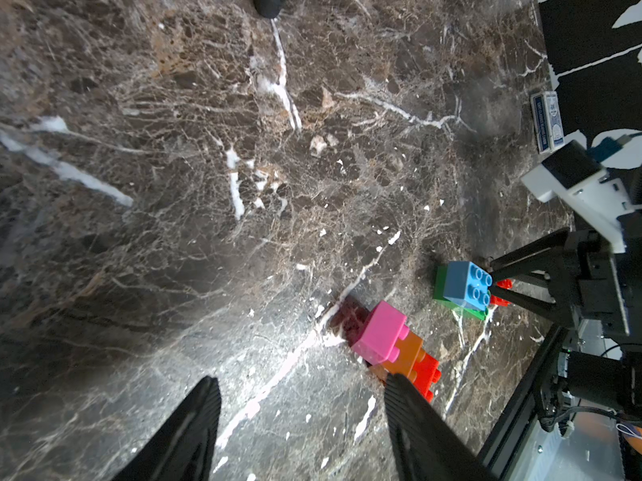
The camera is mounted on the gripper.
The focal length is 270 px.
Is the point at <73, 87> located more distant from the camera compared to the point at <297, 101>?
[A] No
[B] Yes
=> A
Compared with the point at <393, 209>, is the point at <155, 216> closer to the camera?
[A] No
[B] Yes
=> B
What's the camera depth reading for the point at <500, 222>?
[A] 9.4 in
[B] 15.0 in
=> B
